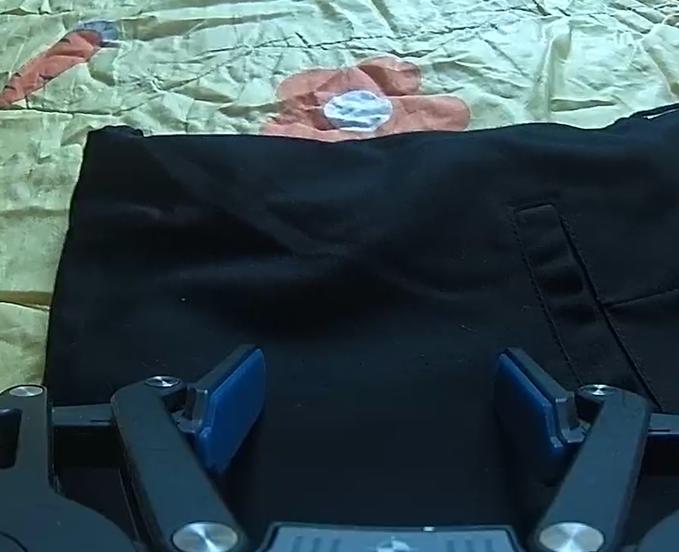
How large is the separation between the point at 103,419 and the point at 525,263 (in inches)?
5.32

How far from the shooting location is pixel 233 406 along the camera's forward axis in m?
0.124

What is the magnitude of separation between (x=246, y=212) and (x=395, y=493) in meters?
0.104

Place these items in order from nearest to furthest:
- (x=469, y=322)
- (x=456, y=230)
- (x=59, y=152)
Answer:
(x=469, y=322), (x=456, y=230), (x=59, y=152)

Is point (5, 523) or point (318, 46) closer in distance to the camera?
point (5, 523)

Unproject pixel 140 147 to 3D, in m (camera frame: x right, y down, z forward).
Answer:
(-0.077, -0.048, 0.228)

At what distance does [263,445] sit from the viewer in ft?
0.504

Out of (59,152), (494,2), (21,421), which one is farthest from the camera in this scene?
(494,2)

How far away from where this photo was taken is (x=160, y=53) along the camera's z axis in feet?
1.151

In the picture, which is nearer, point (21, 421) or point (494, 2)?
point (21, 421)

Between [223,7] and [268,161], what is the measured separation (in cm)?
21.9

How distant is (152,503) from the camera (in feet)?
0.234

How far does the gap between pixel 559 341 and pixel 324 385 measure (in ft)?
0.218

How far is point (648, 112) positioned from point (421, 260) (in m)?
0.188

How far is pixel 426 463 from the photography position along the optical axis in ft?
0.482

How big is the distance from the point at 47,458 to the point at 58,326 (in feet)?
0.383

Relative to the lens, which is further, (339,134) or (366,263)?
(339,134)

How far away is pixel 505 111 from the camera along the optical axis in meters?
0.289

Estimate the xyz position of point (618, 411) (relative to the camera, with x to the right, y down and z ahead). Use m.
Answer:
(0.045, 0.023, 0.094)

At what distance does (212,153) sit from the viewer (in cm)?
22.3

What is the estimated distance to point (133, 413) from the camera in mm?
95

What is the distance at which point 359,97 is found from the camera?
30.5 cm

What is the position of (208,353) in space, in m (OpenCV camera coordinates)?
(-0.037, 0.022, 0.172)
